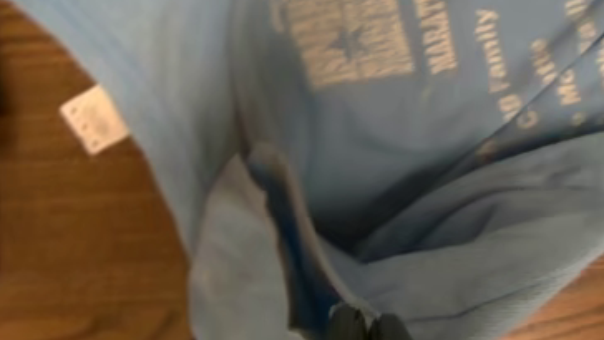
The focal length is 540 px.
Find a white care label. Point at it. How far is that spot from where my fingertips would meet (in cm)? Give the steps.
Where the fingertips would meet: at (365, 335), depth ~ 9.5 cm
White care label: at (90, 111), depth ~ 24.8 cm
Forward = object depth - fingertip depth = 24.8 - 9.5 = 15.3 cm
Right of the fingertips ~ -12.9 cm
Down from the fingertips ~ -4.9 cm
Total distance = sqrt(forward**2 + right**2 + down**2) = sqrt(15.3**2 + (-12.9)**2 + (-4.9)**2) = 20.6 cm
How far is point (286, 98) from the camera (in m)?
0.247
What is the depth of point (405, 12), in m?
0.239
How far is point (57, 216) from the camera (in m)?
0.261
